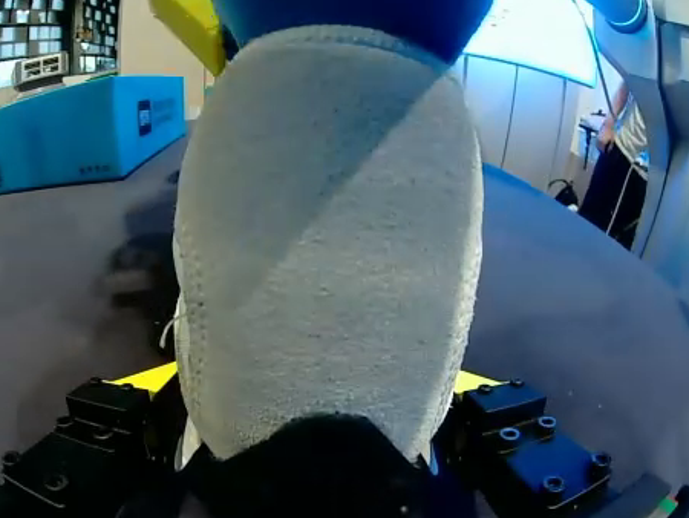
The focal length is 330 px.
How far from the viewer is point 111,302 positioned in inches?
6.11

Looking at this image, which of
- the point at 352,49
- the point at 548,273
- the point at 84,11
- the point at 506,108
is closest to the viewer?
the point at 352,49

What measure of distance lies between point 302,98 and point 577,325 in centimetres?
22.8

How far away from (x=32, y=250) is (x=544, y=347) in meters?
0.392

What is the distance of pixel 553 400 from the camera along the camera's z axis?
0.418ft

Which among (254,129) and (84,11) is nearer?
(254,129)

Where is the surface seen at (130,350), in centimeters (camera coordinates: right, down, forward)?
(-10.3, 4.7, 13.0)

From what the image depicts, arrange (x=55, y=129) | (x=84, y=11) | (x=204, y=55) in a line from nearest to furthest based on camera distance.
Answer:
(x=204, y=55), (x=55, y=129), (x=84, y=11)

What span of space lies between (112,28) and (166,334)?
5.589 metres

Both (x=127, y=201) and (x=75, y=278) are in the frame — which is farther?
(x=127, y=201)

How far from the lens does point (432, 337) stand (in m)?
0.056

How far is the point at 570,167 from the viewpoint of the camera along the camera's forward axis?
2.387m

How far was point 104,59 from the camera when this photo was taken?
10.320 feet

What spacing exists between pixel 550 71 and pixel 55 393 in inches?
85.83

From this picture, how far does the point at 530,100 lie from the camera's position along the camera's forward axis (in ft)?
6.765

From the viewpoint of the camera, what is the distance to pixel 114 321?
14.4 cm

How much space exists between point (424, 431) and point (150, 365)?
4.90 inches

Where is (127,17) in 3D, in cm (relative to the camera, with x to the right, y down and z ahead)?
(-165.5, -191.5, 158.2)

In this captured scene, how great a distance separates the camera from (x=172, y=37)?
1768mm

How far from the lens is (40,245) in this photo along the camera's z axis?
19.0 cm

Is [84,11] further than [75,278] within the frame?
Yes

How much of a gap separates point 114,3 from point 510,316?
5.916 m

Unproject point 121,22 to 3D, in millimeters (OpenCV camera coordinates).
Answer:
(-1715, -1890, 1587)
